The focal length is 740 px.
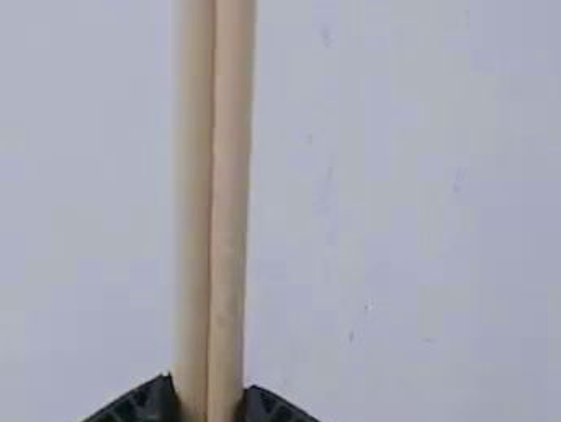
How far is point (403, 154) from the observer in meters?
0.257

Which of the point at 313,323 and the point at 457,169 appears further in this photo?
the point at 313,323

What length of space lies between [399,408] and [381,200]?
0.078 m

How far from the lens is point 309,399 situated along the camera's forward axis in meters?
0.286

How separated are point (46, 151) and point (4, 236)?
0.048 meters

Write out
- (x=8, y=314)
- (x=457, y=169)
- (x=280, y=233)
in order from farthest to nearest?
(x=8, y=314) → (x=280, y=233) → (x=457, y=169)

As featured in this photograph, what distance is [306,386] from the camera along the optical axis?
286 mm

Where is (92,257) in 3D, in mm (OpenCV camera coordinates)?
(-81, 20, 312)

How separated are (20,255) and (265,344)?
12.2 centimetres

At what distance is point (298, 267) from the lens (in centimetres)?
27.9

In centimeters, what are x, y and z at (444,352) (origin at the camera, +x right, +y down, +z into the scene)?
(5.8, 5.1, 26.4)

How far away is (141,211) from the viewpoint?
29.9 cm

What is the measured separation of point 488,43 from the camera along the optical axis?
24.1 cm

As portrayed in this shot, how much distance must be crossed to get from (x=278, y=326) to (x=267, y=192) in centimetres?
5.3

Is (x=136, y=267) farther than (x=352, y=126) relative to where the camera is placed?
Yes

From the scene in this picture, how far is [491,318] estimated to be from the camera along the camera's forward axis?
0.256 metres

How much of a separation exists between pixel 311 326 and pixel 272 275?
0.081ft

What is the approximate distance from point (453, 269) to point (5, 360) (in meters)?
0.213

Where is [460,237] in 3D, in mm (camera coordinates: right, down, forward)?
(62, 9, 255)

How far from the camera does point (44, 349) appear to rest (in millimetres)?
330

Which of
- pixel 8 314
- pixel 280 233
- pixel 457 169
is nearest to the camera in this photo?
pixel 457 169

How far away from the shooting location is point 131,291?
12.12 inches

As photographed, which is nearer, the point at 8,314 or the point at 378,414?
the point at 378,414
